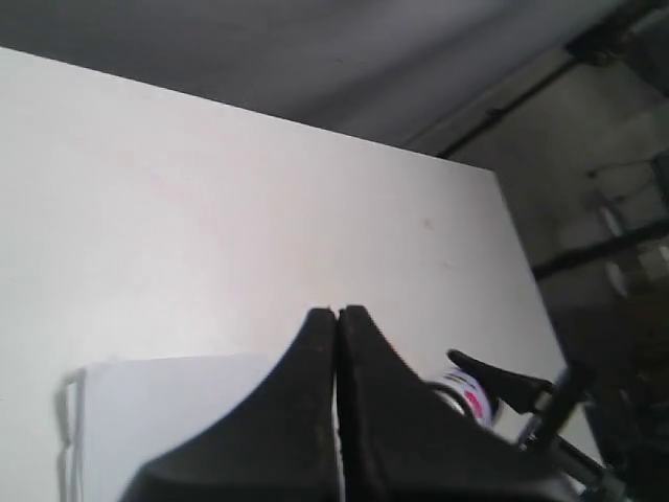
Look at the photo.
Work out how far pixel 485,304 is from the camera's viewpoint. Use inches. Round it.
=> It's 32 in away.
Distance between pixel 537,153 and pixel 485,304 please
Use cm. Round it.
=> Estimated: 286 cm.
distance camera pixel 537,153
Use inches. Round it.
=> About 133 in from the camera.
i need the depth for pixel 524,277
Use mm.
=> 938 mm from the camera.
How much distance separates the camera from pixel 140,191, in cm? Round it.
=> Roughly 48 cm from the viewpoint.
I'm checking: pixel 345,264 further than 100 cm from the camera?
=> no
